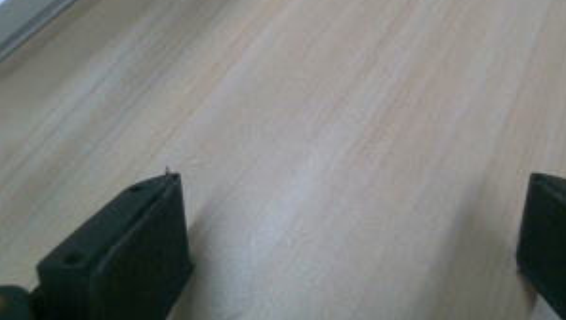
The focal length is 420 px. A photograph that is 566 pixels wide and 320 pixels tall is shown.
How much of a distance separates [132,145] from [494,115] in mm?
117

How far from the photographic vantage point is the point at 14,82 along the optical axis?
0.483ft

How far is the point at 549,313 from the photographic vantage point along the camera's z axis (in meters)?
0.090

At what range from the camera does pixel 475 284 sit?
0.345 feet

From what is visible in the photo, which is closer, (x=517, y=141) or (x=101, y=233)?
(x=101, y=233)

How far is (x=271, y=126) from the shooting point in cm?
13.4

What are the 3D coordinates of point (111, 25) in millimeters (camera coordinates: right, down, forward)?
(-64, -50, 160)

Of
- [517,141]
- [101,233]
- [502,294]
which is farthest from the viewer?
[517,141]

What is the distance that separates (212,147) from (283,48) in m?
0.047

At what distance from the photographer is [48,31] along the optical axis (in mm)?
160

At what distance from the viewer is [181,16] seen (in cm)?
16.1

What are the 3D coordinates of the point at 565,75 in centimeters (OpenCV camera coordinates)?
(9.9, -3.0, 13.9)

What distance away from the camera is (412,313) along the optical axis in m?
0.102

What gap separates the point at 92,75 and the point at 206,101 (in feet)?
0.139

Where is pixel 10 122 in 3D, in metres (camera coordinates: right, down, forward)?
(-0.088, -0.012, 0.140)

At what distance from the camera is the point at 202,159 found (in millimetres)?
129

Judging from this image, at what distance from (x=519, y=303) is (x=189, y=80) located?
4.70 inches

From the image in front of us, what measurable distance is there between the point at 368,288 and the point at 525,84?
0.091 m

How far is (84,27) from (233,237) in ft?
0.335

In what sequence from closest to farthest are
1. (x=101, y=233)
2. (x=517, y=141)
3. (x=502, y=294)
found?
(x=101, y=233), (x=502, y=294), (x=517, y=141)

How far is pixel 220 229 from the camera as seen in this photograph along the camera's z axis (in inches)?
4.62

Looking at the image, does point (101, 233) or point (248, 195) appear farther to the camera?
point (248, 195)
